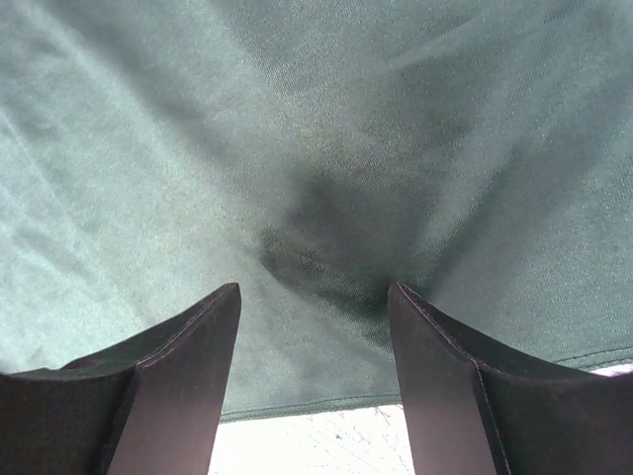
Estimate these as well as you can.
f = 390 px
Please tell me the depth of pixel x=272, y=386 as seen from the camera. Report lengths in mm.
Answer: Approximately 201 millimeters.
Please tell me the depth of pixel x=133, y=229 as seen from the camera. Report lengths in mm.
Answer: Approximately 196 millimeters.
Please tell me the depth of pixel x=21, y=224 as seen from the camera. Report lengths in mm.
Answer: Approximately 231 millimeters.
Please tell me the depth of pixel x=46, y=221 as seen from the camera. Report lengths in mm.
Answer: Approximately 220 millimeters.
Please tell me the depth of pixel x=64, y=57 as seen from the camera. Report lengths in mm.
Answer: Approximately 172 millimeters.
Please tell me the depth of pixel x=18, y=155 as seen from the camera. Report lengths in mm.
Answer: Approximately 208 millimeters.
